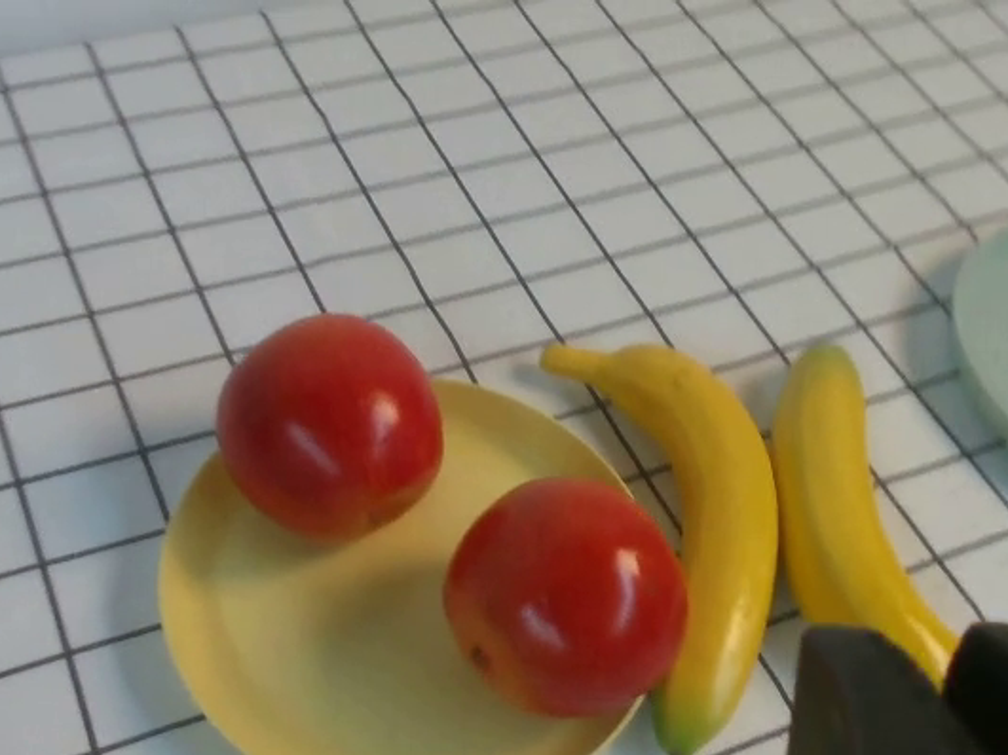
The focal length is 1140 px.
Before the grasp: does one of the apples fit within a 10cm grip aperture?
yes
Depth estimate for the apples, please. Answer in centimetres.
39.0
